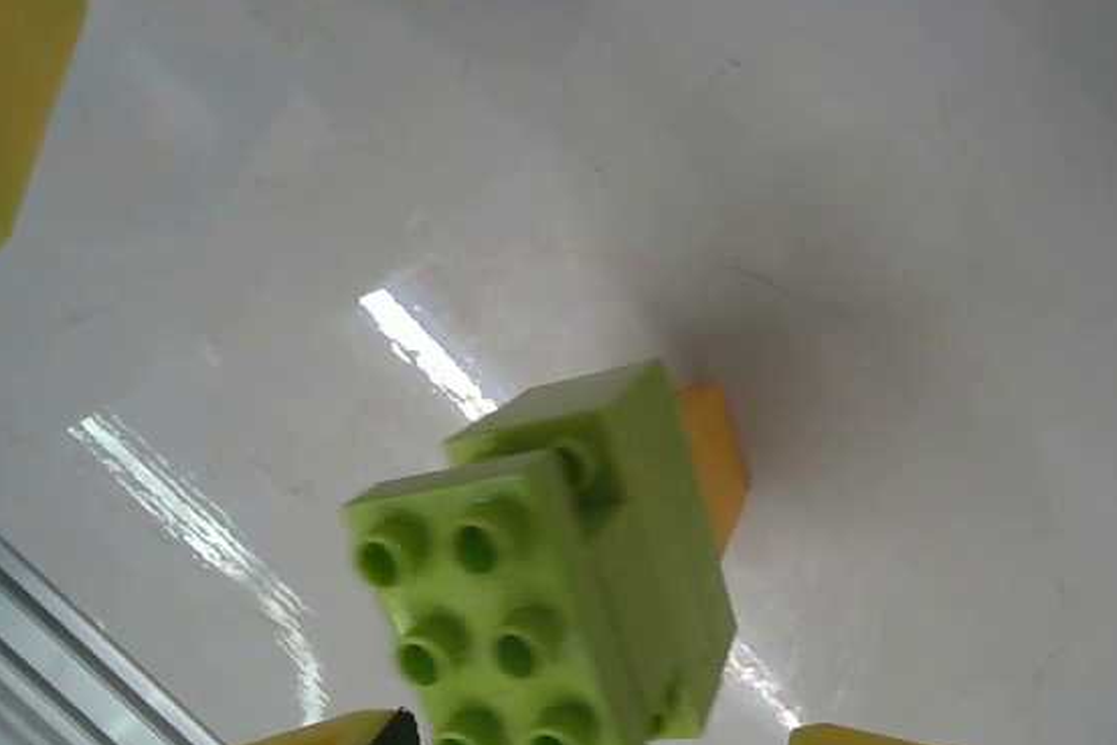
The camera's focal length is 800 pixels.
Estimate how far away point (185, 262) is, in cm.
22.8
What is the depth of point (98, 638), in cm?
29.1
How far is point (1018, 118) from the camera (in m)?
0.17
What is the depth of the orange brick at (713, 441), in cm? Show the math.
True size ≈ 3.5 cm
Opposite edges: (699, 387), (736, 526)
Apparent size = √((736 - 699)² + (526 - 387)²) = 144 px
Distance = focal length × true size / apparent size = 800 × 3.5 / 144 = 19.4 cm
